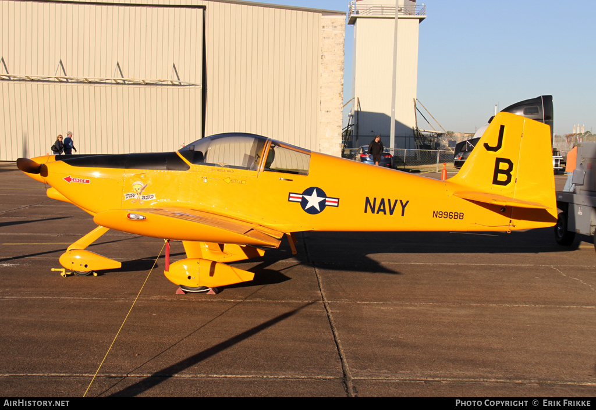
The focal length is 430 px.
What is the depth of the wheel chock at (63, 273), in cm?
630.5
